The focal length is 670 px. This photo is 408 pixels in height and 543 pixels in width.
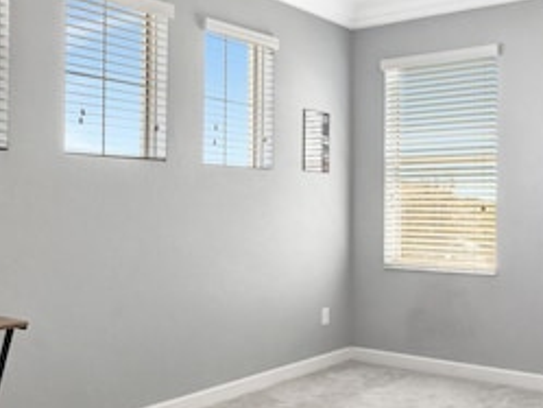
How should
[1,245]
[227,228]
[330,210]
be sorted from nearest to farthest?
[1,245] → [227,228] → [330,210]

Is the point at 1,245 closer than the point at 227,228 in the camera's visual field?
Yes

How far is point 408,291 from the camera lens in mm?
4861

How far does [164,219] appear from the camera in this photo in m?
3.93

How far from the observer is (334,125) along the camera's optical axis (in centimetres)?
507

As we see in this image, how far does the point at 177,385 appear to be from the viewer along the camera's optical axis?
3.99m

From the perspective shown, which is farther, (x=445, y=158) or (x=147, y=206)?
(x=445, y=158)

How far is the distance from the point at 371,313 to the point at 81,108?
2610 mm

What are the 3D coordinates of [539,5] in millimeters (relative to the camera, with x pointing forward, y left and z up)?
(4165, -1745, 1298)

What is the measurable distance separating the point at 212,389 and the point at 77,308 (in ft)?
3.42

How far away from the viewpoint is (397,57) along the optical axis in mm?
4909

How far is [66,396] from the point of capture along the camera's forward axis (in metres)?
3.50

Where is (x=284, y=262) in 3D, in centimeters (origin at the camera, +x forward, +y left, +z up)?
(465, -11, -40)

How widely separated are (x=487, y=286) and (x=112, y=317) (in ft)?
7.81

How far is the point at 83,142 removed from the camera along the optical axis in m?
3.58

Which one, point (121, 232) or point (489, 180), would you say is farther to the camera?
point (489, 180)

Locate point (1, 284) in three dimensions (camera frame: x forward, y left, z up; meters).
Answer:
(3.27, 1.16, -0.36)

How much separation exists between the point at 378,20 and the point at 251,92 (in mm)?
1247

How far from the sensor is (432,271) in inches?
186

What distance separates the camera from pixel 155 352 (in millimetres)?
3882

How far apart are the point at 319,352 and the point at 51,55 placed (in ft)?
8.84

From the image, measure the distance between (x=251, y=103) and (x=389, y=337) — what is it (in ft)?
6.52

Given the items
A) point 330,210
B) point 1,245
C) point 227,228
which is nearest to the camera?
point 1,245
